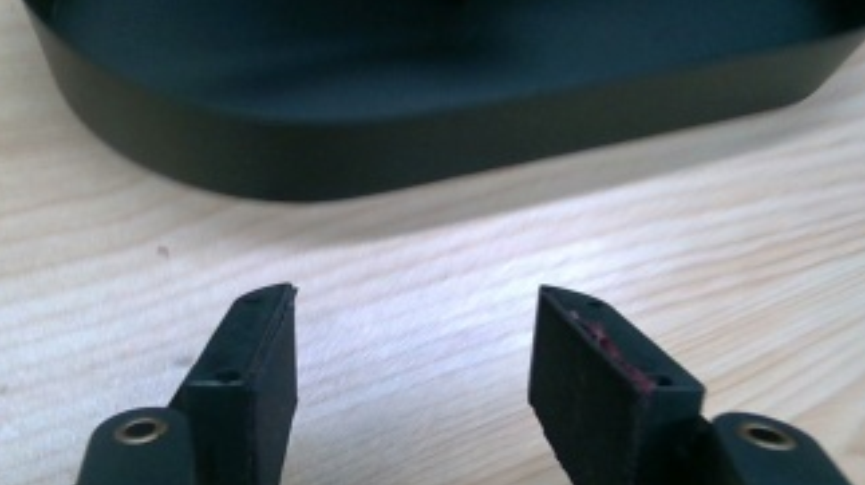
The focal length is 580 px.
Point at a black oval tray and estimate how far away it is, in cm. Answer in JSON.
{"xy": [435, 127], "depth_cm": 14.2}
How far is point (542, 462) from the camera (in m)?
0.128
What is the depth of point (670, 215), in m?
0.168
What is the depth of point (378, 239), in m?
0.153
